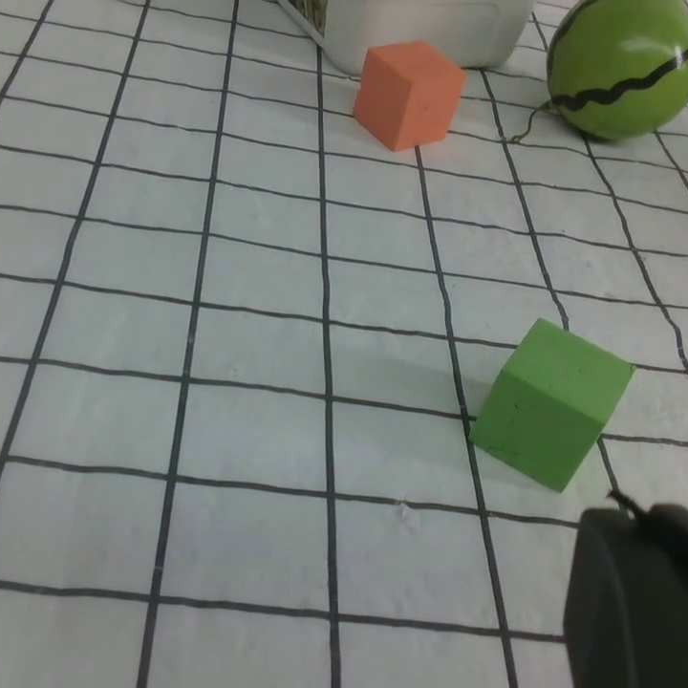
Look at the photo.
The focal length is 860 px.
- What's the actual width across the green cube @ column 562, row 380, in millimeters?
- 34mm
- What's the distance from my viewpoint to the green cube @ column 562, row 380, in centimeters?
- 26.3cm
